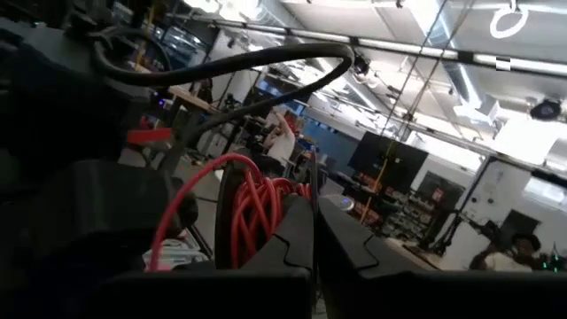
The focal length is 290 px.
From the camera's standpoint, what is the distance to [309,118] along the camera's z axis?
5.522 metres

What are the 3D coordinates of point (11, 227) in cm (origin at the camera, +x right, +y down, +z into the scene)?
(-13.7, 3.3, 14.2)

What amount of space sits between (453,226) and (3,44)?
338.2cm

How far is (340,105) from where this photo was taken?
535.6cm

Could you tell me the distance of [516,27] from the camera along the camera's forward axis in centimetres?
247.2

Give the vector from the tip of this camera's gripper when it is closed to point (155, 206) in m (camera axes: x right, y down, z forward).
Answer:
(-0.072, 0.003, 0.026)

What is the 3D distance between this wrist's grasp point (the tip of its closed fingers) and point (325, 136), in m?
5.333

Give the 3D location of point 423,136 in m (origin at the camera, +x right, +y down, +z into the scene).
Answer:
(2.398, -0.422, 5.015)

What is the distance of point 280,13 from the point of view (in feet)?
14.779

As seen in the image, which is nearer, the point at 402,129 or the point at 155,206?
the point at 155,206

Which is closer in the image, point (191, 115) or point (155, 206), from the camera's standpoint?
point (155, 206)

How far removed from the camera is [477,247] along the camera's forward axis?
2890 mm

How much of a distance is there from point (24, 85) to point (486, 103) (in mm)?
4845

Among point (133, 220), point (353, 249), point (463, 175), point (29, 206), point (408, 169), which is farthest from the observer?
point (463, 175)

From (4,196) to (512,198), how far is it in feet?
15.551

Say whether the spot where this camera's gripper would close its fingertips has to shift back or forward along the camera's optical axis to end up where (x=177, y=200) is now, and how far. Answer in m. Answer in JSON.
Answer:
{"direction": "forward", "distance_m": 0.028}

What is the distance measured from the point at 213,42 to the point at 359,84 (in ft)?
8.936

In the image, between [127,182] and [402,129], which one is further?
[402,129]

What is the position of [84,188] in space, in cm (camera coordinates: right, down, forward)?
(-8.7, 1.2, 12.3)

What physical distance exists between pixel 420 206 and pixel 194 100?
411.6cm

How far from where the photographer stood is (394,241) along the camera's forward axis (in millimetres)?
2239

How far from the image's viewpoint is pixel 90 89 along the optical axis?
145 millimetres

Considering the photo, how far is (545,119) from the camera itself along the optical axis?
3.576 metres

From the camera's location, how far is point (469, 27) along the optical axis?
9.213ft

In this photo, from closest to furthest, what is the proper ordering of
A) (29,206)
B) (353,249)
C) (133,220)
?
(353,249) → (133,220) → (29,206)

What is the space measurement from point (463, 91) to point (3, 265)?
450.5 centimetres

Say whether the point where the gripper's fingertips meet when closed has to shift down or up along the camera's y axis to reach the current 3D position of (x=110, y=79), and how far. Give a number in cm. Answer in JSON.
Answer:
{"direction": "up", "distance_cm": 6.1}
